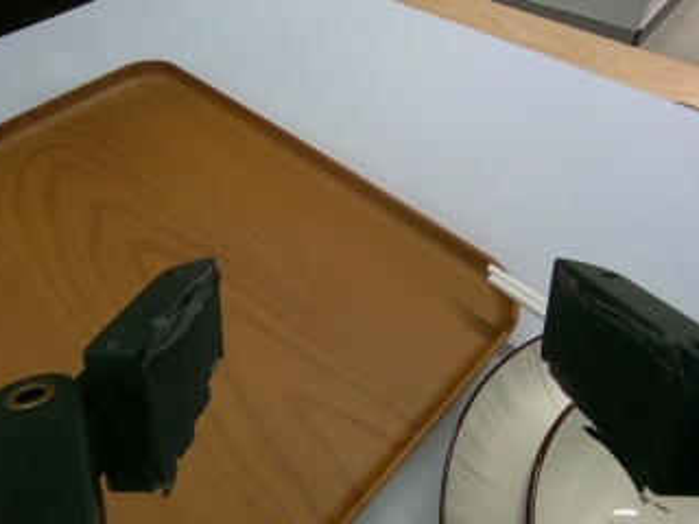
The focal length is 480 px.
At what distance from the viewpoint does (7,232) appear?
297 mm

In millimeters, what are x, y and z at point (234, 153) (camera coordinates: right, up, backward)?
(-81, 77, -336)

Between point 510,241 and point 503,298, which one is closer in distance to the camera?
point 503,298

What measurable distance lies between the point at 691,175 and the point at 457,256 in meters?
0.172

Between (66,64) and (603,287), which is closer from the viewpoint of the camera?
(603,287)

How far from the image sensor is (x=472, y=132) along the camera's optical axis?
34.4 cm

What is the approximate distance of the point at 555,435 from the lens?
199 mm

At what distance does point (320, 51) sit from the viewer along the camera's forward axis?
42.3cm

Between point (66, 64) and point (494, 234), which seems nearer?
point (494, 234)

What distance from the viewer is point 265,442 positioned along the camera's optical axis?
0.210 meters

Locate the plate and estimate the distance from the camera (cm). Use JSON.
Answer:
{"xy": [492, 459], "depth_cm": 19.4}

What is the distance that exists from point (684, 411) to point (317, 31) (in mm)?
454

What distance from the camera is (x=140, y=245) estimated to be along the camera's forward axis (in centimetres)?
28.5

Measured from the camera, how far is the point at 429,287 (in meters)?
0.258

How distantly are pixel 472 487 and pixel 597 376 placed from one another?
120 mm

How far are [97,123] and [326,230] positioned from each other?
0.721 ft

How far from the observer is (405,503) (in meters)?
0.197

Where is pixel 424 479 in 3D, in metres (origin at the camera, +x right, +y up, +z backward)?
(0.032, -0.093, -0.202)
